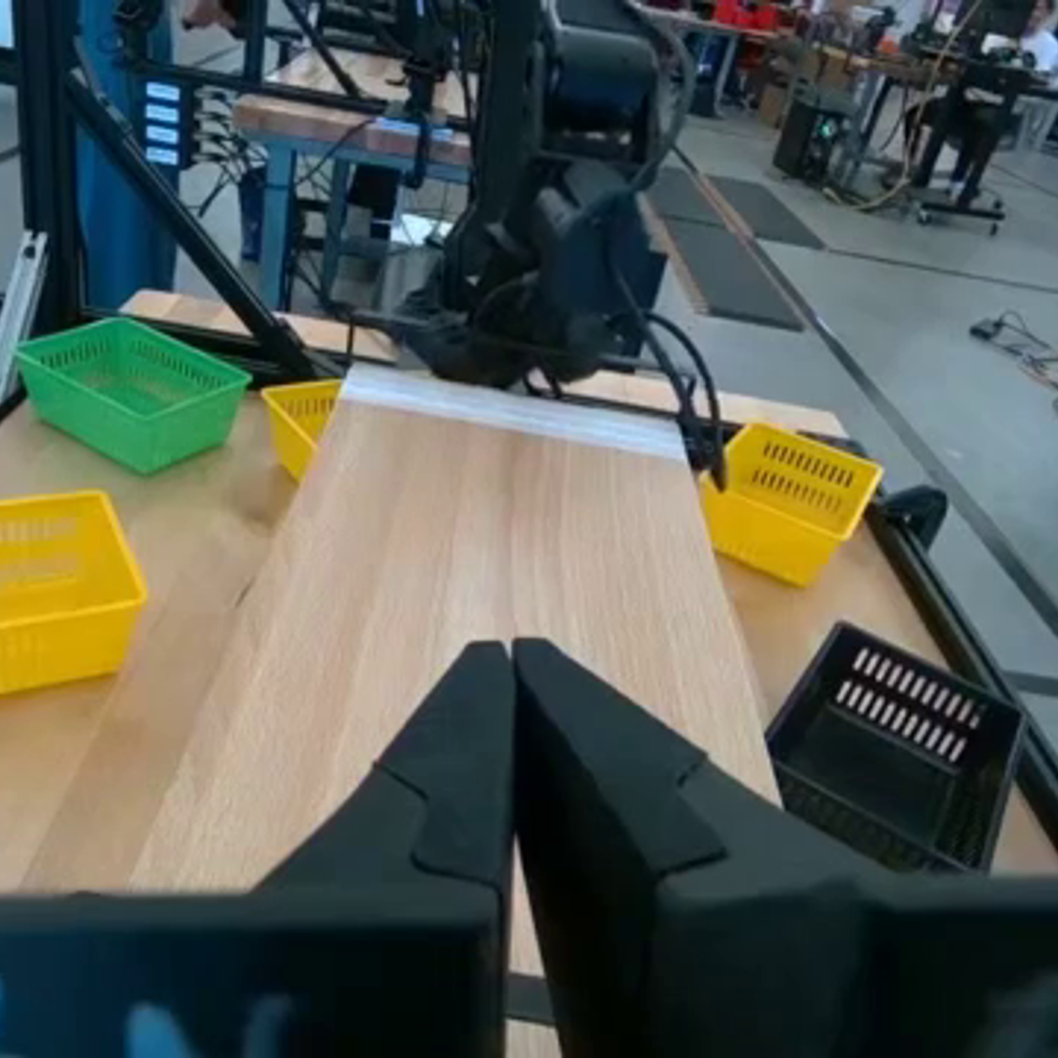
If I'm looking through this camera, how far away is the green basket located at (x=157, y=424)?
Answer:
686 mm.
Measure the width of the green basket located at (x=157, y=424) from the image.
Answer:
173 mm.
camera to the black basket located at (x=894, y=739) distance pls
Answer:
584 mm.
